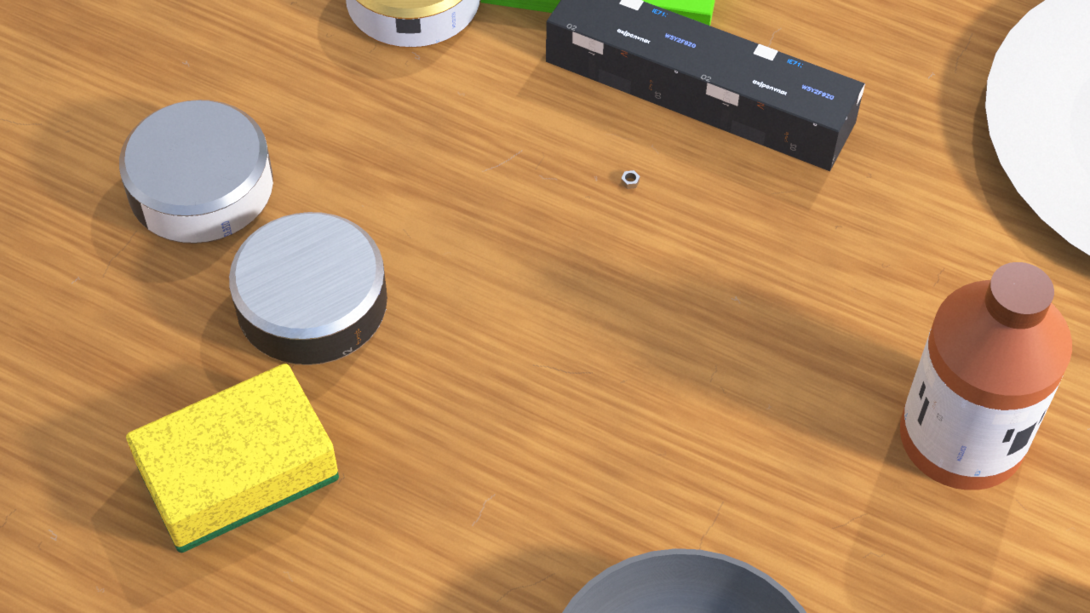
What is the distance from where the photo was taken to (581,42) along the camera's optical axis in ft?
3.53

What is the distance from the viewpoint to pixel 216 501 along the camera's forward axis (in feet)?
2.95

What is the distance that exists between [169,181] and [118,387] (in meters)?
0.12

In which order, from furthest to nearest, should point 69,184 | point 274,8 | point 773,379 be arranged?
point 274,8 > point 69,184 > point 773,379

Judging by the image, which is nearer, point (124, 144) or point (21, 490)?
point (21, 490)

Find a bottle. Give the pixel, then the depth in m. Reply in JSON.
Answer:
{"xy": [986, 379], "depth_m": 0.862}

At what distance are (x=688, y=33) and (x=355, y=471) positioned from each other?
0.34m

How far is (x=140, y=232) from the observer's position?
1034 mm

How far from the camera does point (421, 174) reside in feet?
3.47

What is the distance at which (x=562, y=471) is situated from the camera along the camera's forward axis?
94.9cm

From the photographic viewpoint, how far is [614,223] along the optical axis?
104.0cm

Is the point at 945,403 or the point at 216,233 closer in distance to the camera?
the point at 945,403

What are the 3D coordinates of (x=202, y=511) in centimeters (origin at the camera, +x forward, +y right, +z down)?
(89.8, -17.3, 10.3)

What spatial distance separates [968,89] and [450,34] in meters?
0.32

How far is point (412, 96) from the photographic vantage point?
1092 mm

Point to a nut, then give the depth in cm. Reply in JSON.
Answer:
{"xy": [630, 175], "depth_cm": 105.6}

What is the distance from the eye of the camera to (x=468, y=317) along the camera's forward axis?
100.2 centimetres

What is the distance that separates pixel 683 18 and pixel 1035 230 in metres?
0.24

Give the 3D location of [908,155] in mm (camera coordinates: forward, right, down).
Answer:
(1069, 218, -91)
